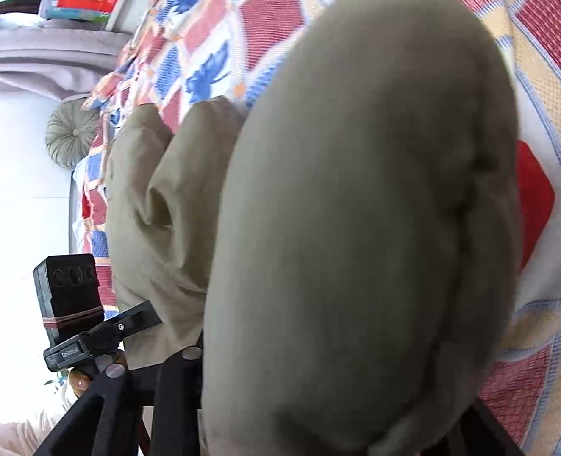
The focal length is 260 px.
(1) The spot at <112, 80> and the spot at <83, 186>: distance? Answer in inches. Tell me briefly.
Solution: Going straight from the spot at <112, 80> to the spot at <83, 186> covers 17.0 in.
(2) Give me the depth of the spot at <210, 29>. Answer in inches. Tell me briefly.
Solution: From the lens, the spot at <210, 29> is about 13.8 in away.
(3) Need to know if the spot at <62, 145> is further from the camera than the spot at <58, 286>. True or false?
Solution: True.
